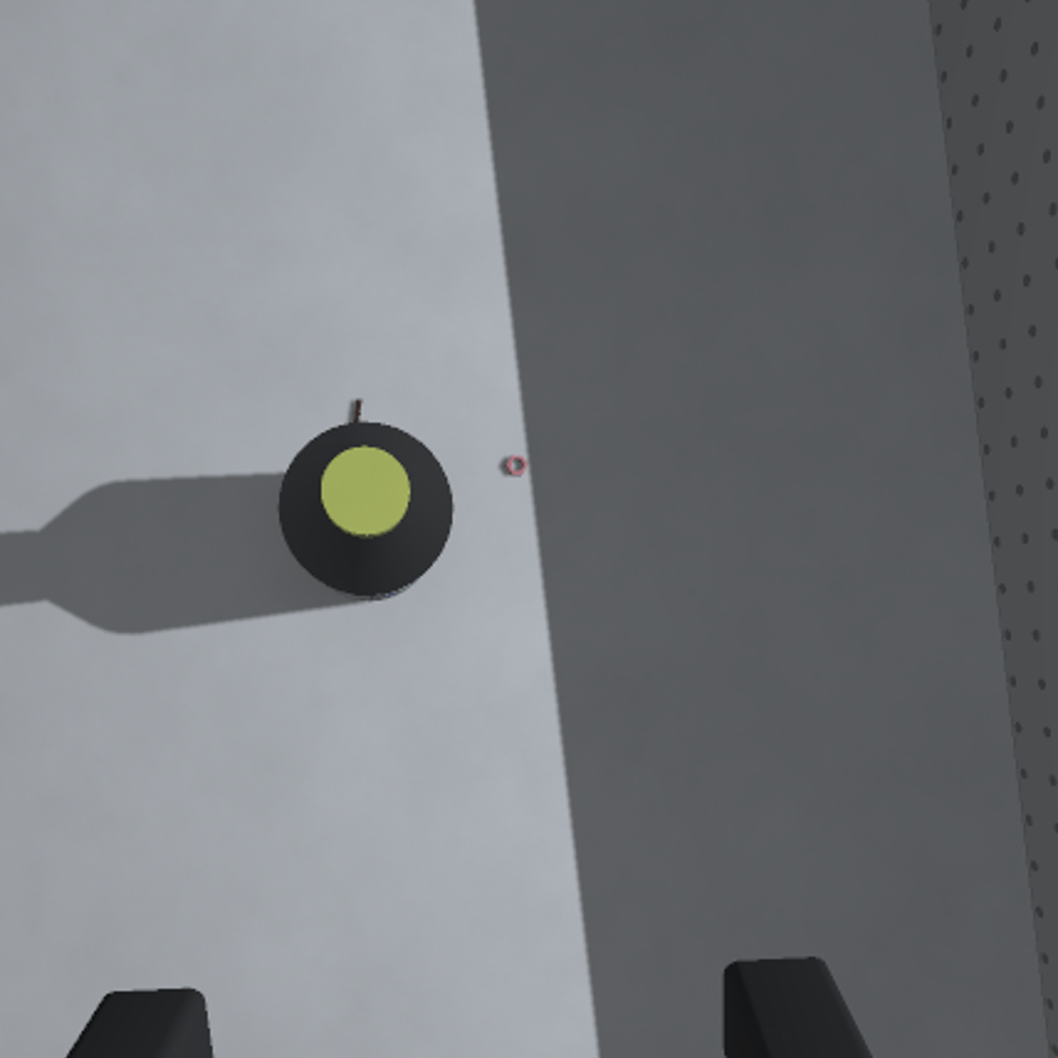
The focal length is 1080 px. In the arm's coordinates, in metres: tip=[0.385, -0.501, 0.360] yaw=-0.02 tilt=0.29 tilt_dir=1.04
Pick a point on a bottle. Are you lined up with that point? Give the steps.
Bottle: pixel (367, 507)
Where the gripper would land: (395, 714)
Offset right in the image: about -0.009 m
Offset up in the image: about 0.086 m
Image right, in the arm's axes = (cos(yaw), sin(yaw)) = (cos(-0.02), sin(-0.02)) = (1.000, -0.020)
Image up, in the arm's axes = (-sin(yaw), cos(yaw)) = (0.020, 1.000)
Move = offset right * image right + offset up * image up = -0.009 * (1.000, -0.020) + 0.086 * (0.020, 1.000) = (-0.007, 0.086) m
New position = tip + move = (0.385, -0.501) + (-0.007, 0.086) = (0.378, -0.415) m
Distance to move = sqrt((-0.007)^2 + 0.086^2) = 0.086 m
Lined up (within 0.02 m)? 0.086 >= 0.02, so no
